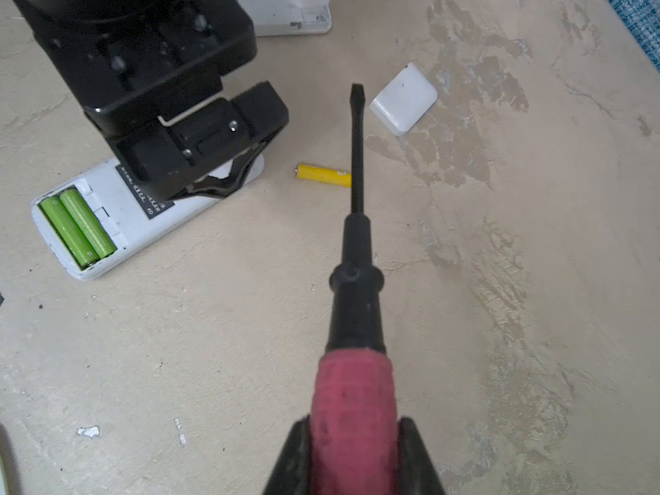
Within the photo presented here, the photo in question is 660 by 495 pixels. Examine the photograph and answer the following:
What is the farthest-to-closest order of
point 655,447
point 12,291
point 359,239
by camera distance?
point 655,447
point 12,291
point 359,239

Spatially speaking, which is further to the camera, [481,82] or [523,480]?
[481,82]

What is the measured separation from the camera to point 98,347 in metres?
0.24

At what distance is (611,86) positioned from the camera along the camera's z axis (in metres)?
0.37

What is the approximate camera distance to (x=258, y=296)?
10.30 inches

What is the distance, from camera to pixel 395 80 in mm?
296

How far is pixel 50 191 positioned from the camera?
0.23 meters

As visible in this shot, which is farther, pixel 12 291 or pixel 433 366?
pixel 433 366

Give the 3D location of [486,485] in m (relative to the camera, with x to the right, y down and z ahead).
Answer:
(0.118, 0.168, 0.280)

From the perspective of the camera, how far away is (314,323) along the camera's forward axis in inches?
10.54

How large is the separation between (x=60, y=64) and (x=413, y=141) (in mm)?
240

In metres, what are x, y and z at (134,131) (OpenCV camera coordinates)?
(-0.074, -0.042, 0.145)

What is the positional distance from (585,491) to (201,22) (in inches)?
15.85

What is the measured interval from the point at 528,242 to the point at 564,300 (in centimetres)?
5.7

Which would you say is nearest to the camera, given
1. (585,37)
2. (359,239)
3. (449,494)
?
(359,239)

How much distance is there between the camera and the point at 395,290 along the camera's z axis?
0.28m

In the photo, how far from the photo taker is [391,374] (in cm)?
9.1

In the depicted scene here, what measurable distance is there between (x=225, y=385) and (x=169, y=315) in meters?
0.06

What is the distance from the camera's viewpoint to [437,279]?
11.58 inches

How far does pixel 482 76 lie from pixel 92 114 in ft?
1.04

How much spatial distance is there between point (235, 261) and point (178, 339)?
58mm

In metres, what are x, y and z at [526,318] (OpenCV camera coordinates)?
(0.167, 0.056, 0.308)

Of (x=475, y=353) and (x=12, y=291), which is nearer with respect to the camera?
(x=12, y=291)
